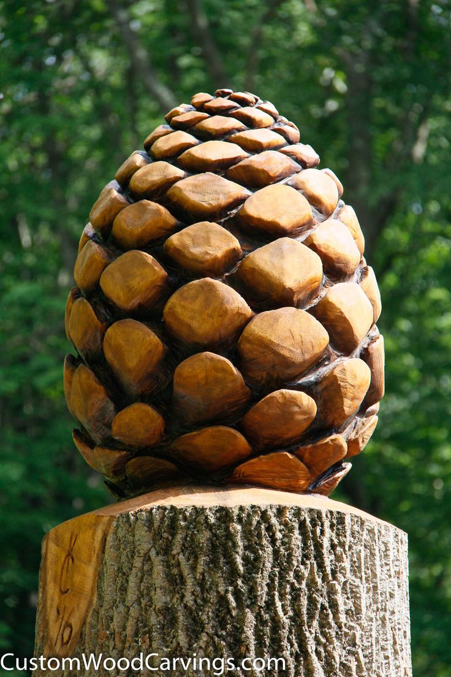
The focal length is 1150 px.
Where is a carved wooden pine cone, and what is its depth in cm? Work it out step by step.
Position in the image: (223, 309)
Endpoints: (223, 89), (223, 482)
Span in the image = 482 - 89 = 393 px
Actual span: about 52.0 cm
Depth = focal length * actual span / span in the image = 1150 * 52.0 / 393 = 152.2 cm
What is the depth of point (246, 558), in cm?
142.7
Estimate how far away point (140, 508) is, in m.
1.454
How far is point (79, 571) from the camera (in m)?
1.499
